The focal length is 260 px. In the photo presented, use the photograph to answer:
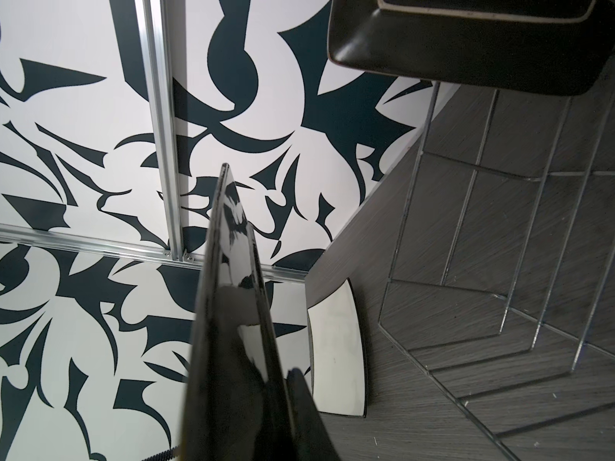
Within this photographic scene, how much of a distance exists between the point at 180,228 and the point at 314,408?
634 millimetres

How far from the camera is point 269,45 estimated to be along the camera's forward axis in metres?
0.36

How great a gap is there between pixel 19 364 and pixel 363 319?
2.470 feet

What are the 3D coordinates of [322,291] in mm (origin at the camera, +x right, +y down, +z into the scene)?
(33, 149, 679)

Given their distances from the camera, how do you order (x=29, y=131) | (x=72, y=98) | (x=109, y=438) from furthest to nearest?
(x=109, y=438)
(x=29, y=131)
(x=72, y=98)

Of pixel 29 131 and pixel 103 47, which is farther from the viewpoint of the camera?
pixel 29 131

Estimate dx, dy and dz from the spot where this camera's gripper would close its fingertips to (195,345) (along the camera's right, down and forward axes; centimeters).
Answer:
(-0.7, -3.0, -4.4)

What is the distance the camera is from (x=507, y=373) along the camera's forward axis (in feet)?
0.90

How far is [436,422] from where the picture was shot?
12.99 inches

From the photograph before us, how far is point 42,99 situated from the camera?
1.177 ft

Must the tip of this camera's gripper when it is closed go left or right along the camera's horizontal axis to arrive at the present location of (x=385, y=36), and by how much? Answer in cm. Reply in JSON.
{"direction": "right", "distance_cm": 7.4}

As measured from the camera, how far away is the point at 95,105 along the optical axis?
0.38 meters

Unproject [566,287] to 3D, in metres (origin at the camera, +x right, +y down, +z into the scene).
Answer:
(0.209, 0.044, 0.246)

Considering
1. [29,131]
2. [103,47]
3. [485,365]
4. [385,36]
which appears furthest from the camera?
[29,131]

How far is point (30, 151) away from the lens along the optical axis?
426 millimetres

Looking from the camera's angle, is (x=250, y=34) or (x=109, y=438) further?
(x=109, y=438)

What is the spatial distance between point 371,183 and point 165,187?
42.5 centimetres

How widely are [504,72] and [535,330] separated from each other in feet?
0.65

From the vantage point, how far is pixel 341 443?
0.49 meters

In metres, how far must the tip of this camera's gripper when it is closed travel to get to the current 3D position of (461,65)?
0.25

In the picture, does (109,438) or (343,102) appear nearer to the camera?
(343,102)

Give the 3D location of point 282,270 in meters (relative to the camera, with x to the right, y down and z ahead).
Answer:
(-0.088, 0.123, 0.837)

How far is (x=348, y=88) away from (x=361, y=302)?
349mm

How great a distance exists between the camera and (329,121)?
455 millimetres

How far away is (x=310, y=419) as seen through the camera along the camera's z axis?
67 mm

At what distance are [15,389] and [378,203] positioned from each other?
84.2cm

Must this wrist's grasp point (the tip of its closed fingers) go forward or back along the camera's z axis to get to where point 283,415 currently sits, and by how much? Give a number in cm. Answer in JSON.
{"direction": "back", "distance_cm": 2.5}
